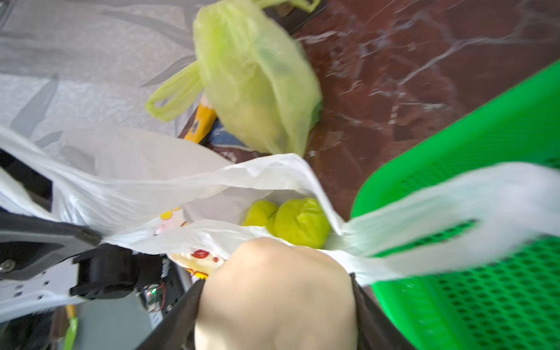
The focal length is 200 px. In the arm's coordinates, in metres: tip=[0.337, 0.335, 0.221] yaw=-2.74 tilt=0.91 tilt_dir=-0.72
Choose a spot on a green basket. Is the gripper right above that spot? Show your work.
Green basket: at (493, 306)
Spot straight below the gripper: (274, 288)
Offset right in the picture ≈ 0.132 m
Offset up in the picture ≈ -0.031 m
Picture right, in the arm's axes = (cos(yaw), sin(yaw)) = (cos(-2.74), sin(-2.74)) = (-0.920, -0.391)
Picture up, in the arm's axes = (-sin(yaw), cos(yaw)) = (0.391, -0.920)
Move = offset right × picture right + offset up × picture up = 0.132 × (-0.920, -0.391) + (-0.031) × (0.391, -0.920) = (-0.134, -0.023) m
Target = tip + move = (0.337, 0.335) + (-0.134, -0.023) = (0.203, 0.312) m
Distance to move = √((-0.134)² + (-0.023)²) = 0.136 m
Lined up (within 0.02 m)? 0.136 ≥ 0.02, so no
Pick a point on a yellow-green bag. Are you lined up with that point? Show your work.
Yellow-green bag: at (251, 69)
Spot straight below the gripper: (274, 288)
Offset right in the picture ≈ -0.077 m
Offset up in the picture ≈ 0.227 m
Picture right, in the arm's axes = (cos(yaw), sin(yaw)) = (cos(-2.74), sin(-2.74)) = (-0.920, -0.391)
Picture up, in the arm's axes = (-sin(yaw), cos(yaw)) = (0.391, -0.920)
Move = offset right × picture right + offset up × picture up = -0.077 × (-0.920, -0.391) + 0.227 × (0.391, -0.920) = (0.160, -0.179) m
Target = tip + move = (0.337, 0.335) + (0.160, -0.179) = (0.497, 0.156) m
Distance to move = √(0.160² + (-0.179)²) = 0.240 m
Lined up (within 0.02 m)? 0.240 ≥ 0.02, so no
